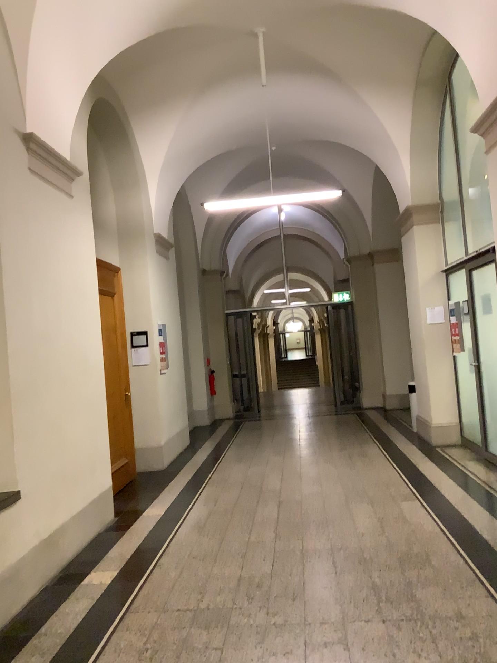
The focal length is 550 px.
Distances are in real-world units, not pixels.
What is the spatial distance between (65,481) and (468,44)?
4.38 metres

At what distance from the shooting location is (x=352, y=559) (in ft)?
11.8

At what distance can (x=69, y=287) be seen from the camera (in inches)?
172

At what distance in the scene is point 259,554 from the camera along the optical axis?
3.81 meters

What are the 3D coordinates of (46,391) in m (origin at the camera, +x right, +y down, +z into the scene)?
(-1.38, 0.46, 3.81)

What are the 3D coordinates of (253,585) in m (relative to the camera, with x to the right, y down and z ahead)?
(0.04, 1.57, 3.33)

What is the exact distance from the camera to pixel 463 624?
2721 mm

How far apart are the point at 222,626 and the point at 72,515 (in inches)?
66.9

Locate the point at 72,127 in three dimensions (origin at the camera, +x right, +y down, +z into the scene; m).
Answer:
(-1.42, -1.60, 4.50)

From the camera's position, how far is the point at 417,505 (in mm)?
4586

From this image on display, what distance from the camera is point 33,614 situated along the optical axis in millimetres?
3188

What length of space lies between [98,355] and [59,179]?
1.52m

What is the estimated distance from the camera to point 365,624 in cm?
278

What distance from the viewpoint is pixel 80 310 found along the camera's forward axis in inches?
179

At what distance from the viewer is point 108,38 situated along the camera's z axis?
475 centimetres

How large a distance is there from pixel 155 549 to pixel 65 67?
12.2ft

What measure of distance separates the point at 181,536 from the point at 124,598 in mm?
992
